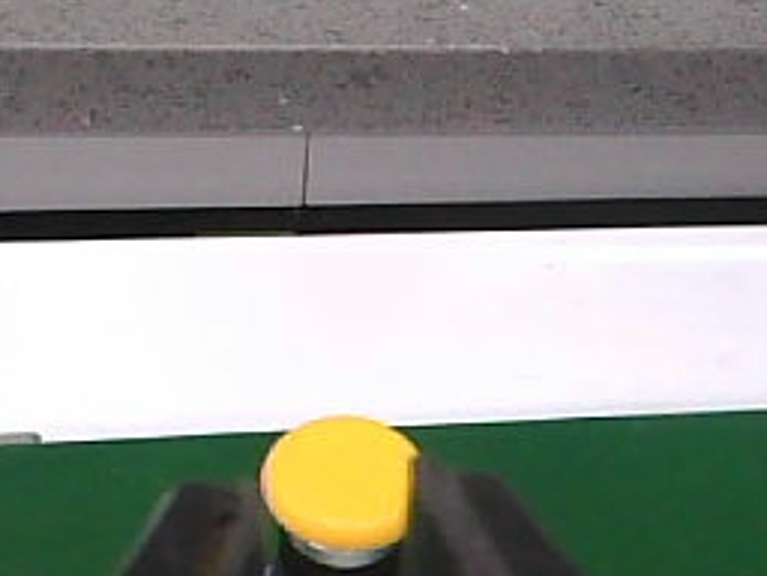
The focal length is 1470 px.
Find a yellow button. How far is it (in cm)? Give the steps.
Position in the image: (337, 478)
Endpoints: (338, 418), (338, 547)
Apparent span = 547 − 418 = 129 px
Physical span ≈ 2.4 cm
Distance from the camera = focal length × physical span / apparent span = 1470 × 2.4 / 129 = 27.3 cm
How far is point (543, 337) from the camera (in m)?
0.59
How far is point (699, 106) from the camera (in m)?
0.60
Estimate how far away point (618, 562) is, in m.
0.41
